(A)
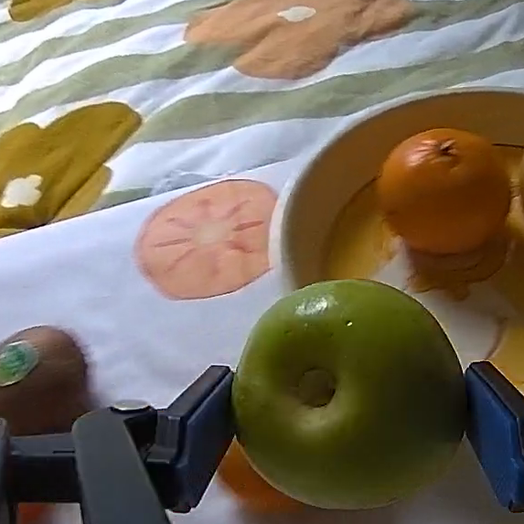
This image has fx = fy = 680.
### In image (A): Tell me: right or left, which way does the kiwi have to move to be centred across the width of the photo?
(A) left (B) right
(B) right

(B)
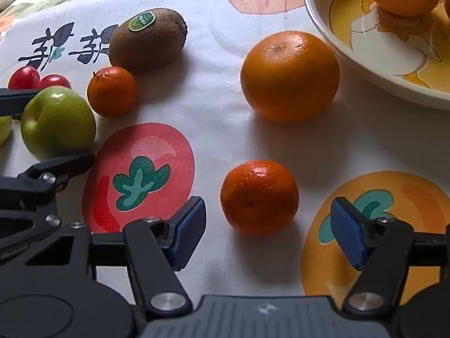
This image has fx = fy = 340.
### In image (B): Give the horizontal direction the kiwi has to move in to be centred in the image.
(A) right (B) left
(A) right

